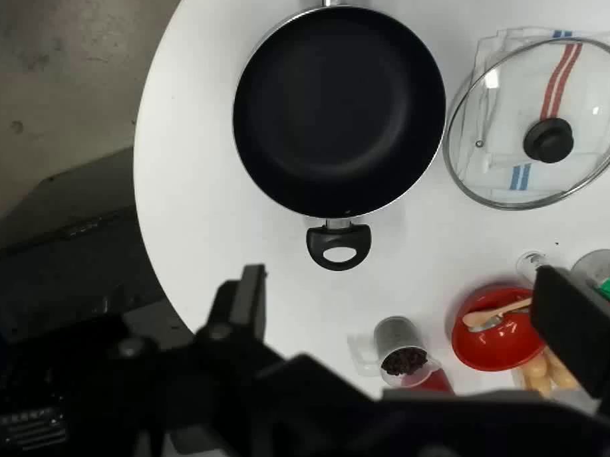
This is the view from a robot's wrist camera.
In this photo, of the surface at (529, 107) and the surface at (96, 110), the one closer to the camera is the surface at (529, 107).
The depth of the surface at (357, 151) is 68 cm.
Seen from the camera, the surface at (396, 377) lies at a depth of 77 cm.
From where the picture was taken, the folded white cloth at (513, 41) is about 63 cm away.
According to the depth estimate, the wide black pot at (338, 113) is 66 cm from the camera.
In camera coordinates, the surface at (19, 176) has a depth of 150 cm.
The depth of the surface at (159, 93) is 65 cm.
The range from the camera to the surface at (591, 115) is 66 cm.
